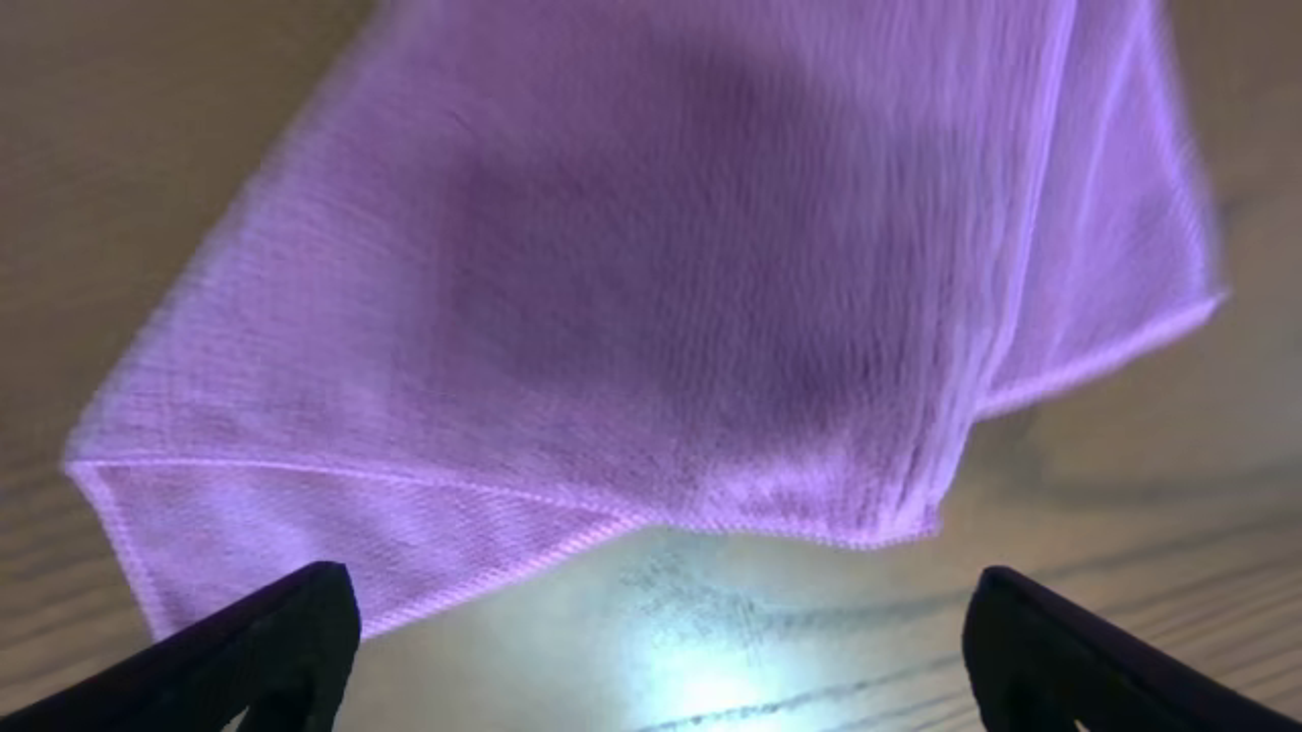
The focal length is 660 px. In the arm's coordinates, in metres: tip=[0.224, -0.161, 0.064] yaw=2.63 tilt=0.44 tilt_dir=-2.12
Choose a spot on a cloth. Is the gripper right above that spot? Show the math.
Cloth: pixel (647, 257)
Where the gripper would land: (646, 494)
Gap right in the picture: about 0.000 m
Gap up in the picture: about 0.060 m
Picture right, in the arm's axes = (cos(yaw), sin(yaw)) = (cos(2.63), sin(2.63)) = (-0.872, 0.490)
Picture up, in the arm's axes = (-sin(yaw), cos(yaw)) = (-0.490, -0.872)
Move = gap right * picture right + gap up * picture up = 0.000 * (-0.872, 0.490) + 0.060 * (-0.490, -0.872) = (-0.029, -0.052) m
Target = tip + move = (0.224, -0.161) + (-0.029, -0.052) = (0.195, -0.213) m
Distance to move = sqrt((-0.029)^2 + (-0.052)^2) = 0.060 m
Lined up (within 0.02 m)? 0.060 >= 0.02, so no
